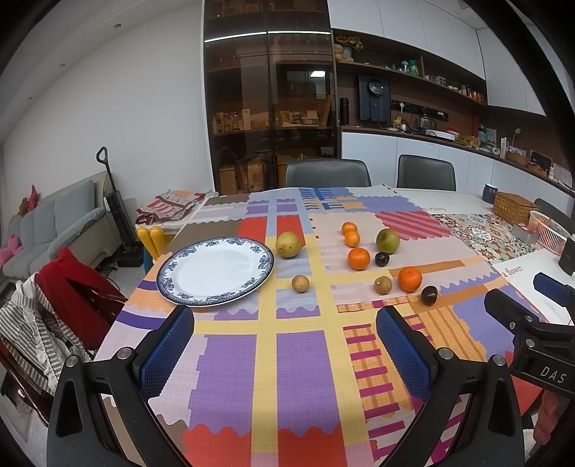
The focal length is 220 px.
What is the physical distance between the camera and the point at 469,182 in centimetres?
130.0

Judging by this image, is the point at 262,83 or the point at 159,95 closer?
the point at 262,83

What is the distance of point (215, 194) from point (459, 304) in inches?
54.56

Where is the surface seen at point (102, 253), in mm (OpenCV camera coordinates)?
(-1666, 78, 1506)

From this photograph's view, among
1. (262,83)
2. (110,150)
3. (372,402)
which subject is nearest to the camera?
(372,402)

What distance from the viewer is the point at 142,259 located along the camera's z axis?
5.521 feet

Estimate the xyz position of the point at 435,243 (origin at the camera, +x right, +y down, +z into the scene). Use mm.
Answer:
(350, -3, 429)

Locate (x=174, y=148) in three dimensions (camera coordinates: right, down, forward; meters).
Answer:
(-0.895, -0.777, 1.516)

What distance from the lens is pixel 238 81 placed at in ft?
3.727

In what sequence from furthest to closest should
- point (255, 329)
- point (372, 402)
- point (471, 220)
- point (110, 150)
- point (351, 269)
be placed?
1. point (110, 150)
2. point (471, 220)
3. point (351, 269)
4. point (255, 329)
5. point (372, 402)

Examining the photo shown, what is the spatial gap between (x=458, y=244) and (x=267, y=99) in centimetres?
131.6

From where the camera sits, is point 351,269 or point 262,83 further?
point 262,83

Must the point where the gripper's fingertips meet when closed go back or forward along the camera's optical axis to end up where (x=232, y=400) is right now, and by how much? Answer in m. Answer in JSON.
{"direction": "forward", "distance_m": 0.052}

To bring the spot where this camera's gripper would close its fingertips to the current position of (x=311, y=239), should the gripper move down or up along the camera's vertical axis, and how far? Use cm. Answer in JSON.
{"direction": "up", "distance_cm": 4.6}

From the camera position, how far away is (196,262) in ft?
1.342

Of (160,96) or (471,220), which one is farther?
(160,96)

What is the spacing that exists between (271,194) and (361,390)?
0.689 metres

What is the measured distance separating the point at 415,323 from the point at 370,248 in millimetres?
203

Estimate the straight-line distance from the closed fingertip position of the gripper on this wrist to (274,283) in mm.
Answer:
223

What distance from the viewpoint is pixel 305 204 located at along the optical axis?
0.666 m

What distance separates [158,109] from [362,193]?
169.7 cm

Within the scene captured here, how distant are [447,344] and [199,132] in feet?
6.051

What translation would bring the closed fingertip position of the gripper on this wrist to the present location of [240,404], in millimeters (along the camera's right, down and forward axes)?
(-45, 128, 48)

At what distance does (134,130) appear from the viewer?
4.531 feet

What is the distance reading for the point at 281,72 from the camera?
1.139 meters

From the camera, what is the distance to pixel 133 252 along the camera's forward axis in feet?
5.607

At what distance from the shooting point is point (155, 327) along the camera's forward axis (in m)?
0.265
